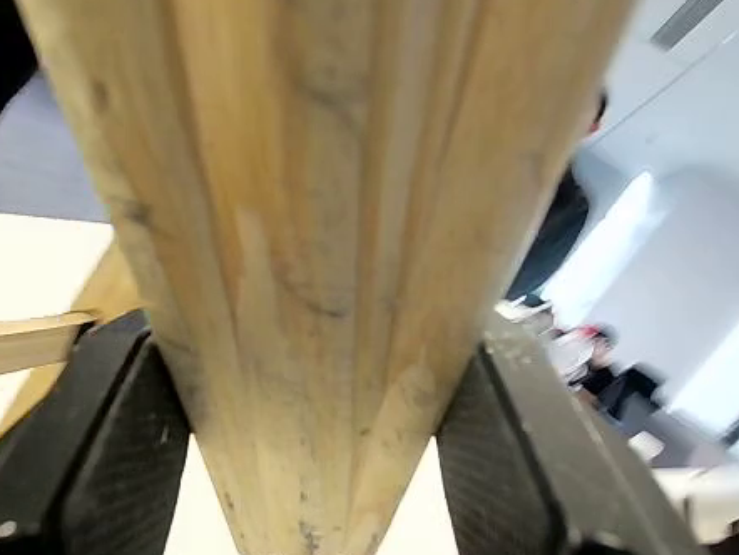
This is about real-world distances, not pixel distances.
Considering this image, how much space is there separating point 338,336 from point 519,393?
0.91 inches

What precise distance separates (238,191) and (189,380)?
0.032 m

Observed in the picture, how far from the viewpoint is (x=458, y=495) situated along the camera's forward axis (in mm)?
75

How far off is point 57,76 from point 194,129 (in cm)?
1.3

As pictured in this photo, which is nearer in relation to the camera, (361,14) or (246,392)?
(361,14)

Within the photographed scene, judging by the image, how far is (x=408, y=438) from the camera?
0.082 metres

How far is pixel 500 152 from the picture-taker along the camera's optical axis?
0.169 feet

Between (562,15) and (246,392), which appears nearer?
(562,15)

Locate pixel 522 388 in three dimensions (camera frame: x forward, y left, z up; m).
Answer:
(0.065, -0.019, -0.014)

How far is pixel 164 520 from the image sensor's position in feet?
0.238

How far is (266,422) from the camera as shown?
7.5 cm

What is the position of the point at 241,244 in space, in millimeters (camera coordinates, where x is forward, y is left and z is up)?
(54, 14, 4)

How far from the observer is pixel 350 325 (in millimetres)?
62

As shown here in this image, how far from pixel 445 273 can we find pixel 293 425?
0.035 m

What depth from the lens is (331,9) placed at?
4.0 cm

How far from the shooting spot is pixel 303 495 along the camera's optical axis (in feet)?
0.301

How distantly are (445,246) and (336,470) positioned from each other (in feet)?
0.161

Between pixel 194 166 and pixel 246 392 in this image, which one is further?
pixel 246 392

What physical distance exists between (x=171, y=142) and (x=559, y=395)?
5.3cm

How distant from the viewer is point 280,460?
0.274 ft

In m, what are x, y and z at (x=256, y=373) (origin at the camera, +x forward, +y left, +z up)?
(0.067, 0.015, -0.013)
